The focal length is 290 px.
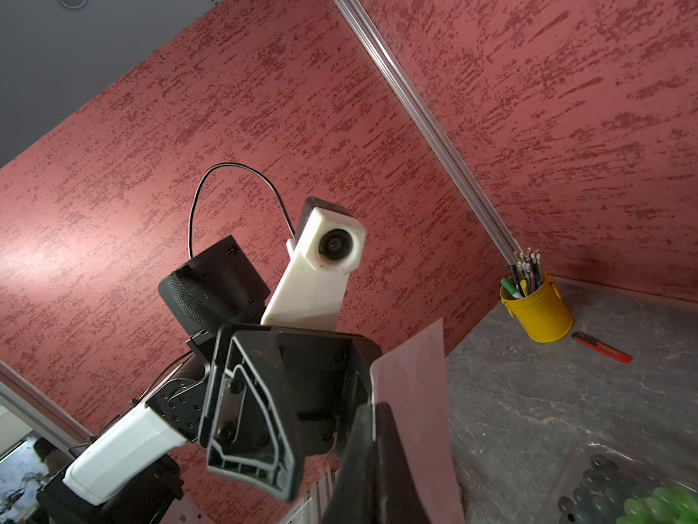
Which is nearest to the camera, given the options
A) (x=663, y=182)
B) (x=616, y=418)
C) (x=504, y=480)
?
(x=663, y=182)

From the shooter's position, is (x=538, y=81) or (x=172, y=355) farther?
(x=172, y=355)

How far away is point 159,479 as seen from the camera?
409mm

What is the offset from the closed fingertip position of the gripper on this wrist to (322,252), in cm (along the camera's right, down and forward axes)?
(-2.3, -5.5, 8.5)

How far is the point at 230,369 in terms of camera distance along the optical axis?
15.6 centimetres

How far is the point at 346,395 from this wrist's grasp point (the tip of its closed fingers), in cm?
9.9

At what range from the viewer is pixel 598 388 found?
45.3cm

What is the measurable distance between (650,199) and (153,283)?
923mm

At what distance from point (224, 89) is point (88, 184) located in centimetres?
33.1

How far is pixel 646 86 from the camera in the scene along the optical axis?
319 millimetres

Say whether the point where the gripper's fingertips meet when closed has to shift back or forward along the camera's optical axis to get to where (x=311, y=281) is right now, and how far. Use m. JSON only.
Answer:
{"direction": "forward", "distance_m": 0.097}

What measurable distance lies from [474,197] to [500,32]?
15.03 inches

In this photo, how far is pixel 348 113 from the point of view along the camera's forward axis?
0.707 m

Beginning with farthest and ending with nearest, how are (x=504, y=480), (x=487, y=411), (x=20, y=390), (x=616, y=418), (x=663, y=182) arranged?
(x=20, y=390)
(x=487, y=411)
(x=504, y=480)
(x=616, y=418)
(x=663, y=182)

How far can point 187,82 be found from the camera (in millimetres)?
647

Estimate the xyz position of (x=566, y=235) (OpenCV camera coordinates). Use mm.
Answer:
(468, -53, 600)

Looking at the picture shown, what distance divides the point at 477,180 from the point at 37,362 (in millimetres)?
1054

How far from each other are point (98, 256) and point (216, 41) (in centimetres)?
49.5

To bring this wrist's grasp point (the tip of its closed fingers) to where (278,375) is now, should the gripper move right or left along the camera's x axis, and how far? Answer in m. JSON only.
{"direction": "left", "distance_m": 0.039}

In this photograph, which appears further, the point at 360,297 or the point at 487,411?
the point at 360,297

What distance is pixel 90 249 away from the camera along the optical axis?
2.138 feet

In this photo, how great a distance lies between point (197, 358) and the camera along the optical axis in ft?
0.865

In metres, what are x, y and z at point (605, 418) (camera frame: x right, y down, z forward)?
(0.386, 0.219, 0.419)

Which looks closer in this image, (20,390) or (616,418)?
(616,418)

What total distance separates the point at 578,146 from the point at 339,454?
534mm

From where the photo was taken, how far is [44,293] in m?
0.647

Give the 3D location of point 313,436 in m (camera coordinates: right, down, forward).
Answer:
(-0.021, 0.099, 0.183)
